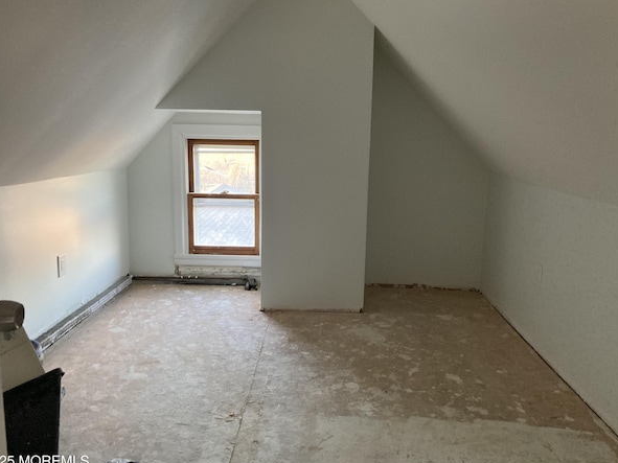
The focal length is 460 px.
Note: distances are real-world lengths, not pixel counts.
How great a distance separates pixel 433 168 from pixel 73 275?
2983mm

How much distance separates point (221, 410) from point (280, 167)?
68.5 inches

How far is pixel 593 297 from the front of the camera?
2.32 m

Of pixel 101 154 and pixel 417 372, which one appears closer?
pixel 417 372

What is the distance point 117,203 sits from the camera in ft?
12.9

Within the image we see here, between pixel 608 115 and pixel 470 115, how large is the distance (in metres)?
1.48

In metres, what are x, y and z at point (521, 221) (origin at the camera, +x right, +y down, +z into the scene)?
(1.50, -0.07, 3.28)

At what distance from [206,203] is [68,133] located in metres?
1.79

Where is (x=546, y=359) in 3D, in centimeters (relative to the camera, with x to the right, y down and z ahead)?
(142, 76, 278)

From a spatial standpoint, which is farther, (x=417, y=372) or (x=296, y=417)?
(x=417, y=372)

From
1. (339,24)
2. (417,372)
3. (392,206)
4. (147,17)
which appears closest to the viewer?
(147,17)

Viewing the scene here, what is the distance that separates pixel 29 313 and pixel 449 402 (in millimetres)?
2413

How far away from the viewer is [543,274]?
290 centimetres

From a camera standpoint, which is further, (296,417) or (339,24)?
(339,24)

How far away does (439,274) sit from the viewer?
4205 mm

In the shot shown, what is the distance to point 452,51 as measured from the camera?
2.23 meters

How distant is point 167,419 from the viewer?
6.95 feet

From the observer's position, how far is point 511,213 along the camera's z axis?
3.46 meters

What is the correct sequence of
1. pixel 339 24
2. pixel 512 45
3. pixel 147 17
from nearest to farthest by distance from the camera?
pixel 512 45 < pixel 147 17 < pixel 339 24

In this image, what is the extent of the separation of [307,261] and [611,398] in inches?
78.4

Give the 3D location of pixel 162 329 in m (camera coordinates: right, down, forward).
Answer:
(-0.99, 0.67, 3.13)

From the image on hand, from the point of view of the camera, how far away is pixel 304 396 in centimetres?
233

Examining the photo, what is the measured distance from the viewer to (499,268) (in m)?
3.67
